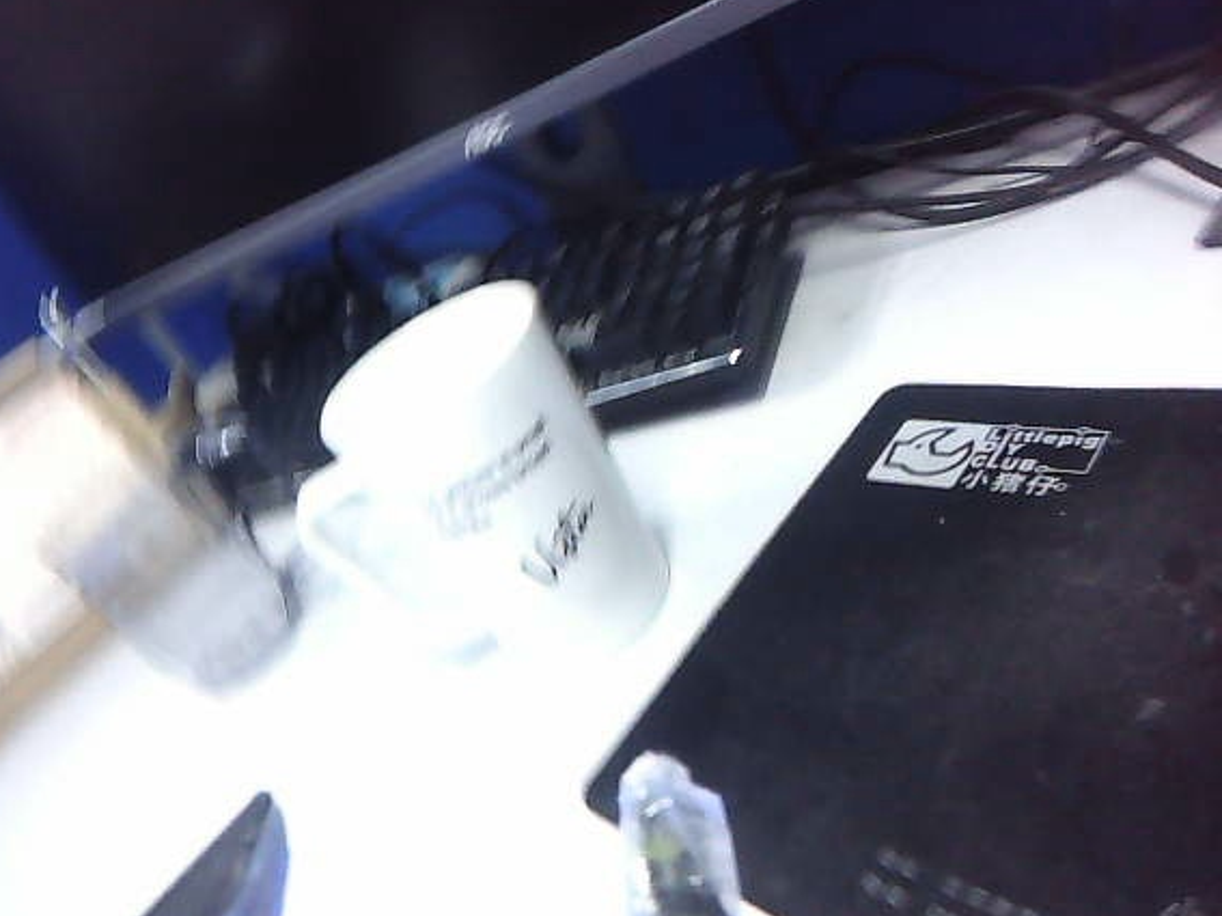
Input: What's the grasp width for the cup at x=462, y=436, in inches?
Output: 4.3 inches
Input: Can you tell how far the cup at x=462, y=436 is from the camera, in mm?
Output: 301 millimetres
